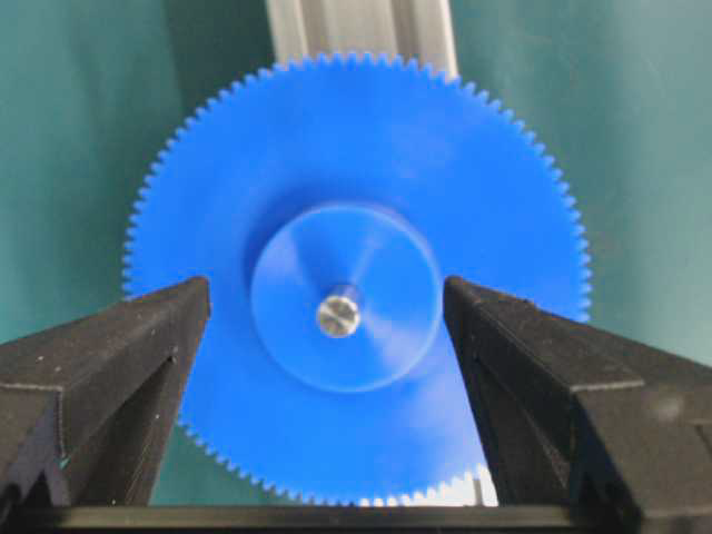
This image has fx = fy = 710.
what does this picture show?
A close-up of a blue gear on a metal shaft, with dark gripper fingers on either side of it.
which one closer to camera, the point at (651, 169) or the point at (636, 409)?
The point at (636, 409)
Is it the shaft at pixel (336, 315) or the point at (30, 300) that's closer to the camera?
The shaft at pixel (336, 315)
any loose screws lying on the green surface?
No, none visible.
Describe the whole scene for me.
A large blue toothed gear with a raised round hub sits in the middle, with a metal shaft end showing at its center. Dark gripper fingers come in from the lower left and lower right. Behind the gear there's a silver metal bar on a green surface.
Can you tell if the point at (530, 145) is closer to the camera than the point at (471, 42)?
Yes
